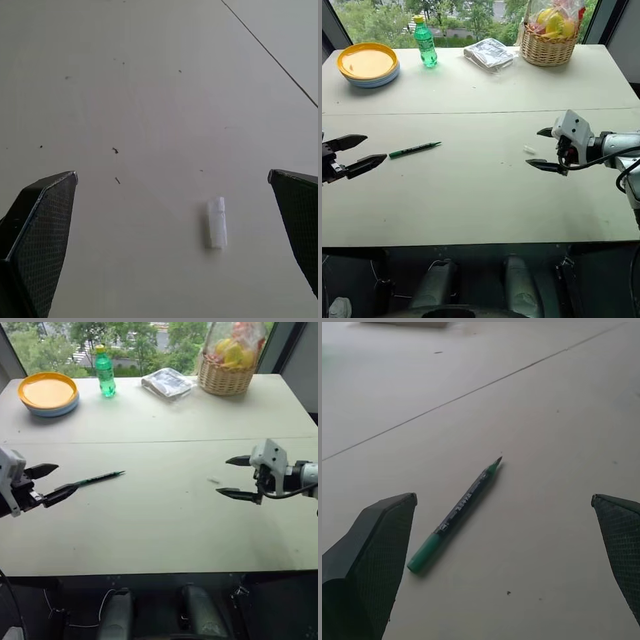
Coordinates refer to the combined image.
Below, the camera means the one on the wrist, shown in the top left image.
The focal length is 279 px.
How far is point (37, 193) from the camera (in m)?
0.072
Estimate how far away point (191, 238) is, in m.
0.169
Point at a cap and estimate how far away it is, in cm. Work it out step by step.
Position in the image: (215, 222)
Edge pixels: (215, 198), (218, 248)
Size in the image = √((218 - 215)² + (248 - 198)²) = 50 px
Real size ≈ 3.2 cm
Distance from the camera = focal length × real size / size in the image = 279 × 3.2 / 50 = 17.9 cm
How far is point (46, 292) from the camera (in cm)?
7.3
